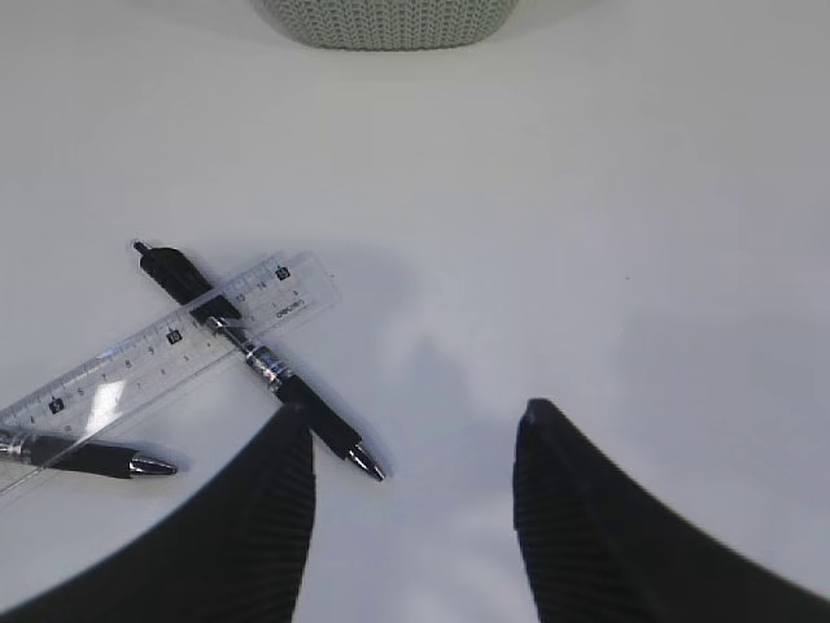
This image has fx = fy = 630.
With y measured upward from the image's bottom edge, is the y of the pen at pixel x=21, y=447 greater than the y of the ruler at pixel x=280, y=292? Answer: no
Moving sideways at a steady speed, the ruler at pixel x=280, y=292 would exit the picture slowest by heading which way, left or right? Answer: right
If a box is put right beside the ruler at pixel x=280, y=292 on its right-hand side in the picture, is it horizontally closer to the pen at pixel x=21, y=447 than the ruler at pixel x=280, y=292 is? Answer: no
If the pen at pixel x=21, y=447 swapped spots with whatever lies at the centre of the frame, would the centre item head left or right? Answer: left
